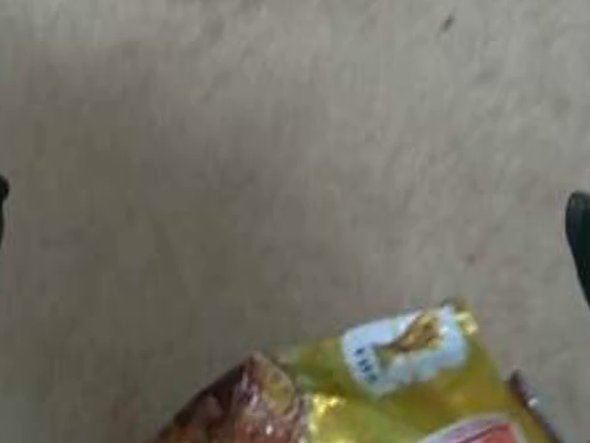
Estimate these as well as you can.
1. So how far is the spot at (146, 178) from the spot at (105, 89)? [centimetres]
around 4.5cm
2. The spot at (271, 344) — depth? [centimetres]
around 23.0cm
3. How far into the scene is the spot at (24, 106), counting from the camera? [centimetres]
around 29.1cm
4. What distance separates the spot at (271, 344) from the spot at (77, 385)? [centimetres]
around 7.3cm
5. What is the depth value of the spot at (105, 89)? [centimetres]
around 28.9cm
